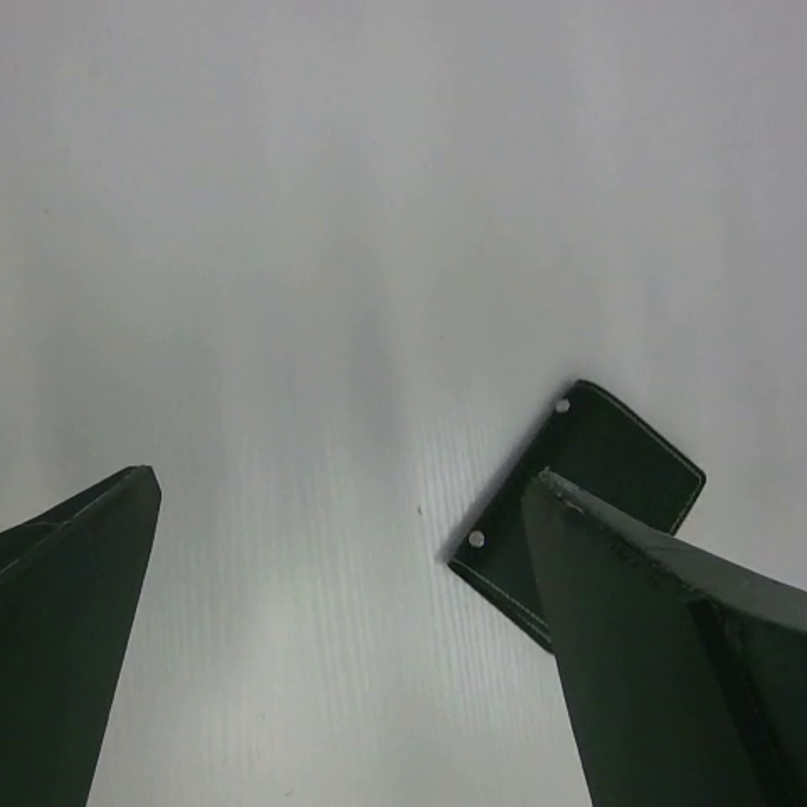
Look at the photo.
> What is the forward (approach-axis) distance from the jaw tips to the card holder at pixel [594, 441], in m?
0.10m in the pointing direction.
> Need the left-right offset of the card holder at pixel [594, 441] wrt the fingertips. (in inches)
Looks like 5in to the right.
